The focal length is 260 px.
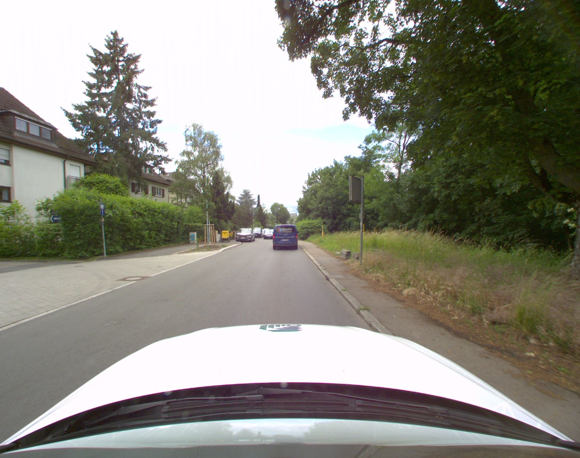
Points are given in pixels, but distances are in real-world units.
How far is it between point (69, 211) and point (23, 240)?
363cm

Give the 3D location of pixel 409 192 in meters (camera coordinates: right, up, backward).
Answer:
(10.56, 3.20, -23.32)

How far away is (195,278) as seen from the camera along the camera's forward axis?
8000mm

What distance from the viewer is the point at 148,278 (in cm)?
785

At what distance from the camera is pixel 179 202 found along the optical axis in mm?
36972

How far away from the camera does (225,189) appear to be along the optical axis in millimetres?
30556

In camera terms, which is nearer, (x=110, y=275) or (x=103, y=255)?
(x=110, y=275)

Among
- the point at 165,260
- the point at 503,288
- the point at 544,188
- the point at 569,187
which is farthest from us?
the point at 165,260

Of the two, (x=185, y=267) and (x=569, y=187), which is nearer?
(x=569, y=187)

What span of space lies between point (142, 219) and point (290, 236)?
10373 millimetres

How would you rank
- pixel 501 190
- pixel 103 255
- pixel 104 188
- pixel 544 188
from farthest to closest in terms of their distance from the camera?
pixel 104 188
pixel 501 190
pixel 103 255
pixel 544 188

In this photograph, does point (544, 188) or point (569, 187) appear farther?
point (544, 188)

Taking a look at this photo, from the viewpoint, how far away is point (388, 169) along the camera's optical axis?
79.3 ft

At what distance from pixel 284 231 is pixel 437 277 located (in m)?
13.3

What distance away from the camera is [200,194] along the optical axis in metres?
36.2

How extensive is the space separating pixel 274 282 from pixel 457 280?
4337mm

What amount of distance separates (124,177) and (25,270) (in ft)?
59.8

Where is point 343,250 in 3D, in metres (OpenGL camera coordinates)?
(2.51, -1.02, -12.43)

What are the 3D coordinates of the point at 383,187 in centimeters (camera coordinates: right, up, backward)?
(883, 392, -2494)

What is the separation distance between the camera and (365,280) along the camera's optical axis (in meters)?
7.18

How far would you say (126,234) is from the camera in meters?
16.1

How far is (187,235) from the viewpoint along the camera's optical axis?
26.2 m

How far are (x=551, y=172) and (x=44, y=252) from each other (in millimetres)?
19569
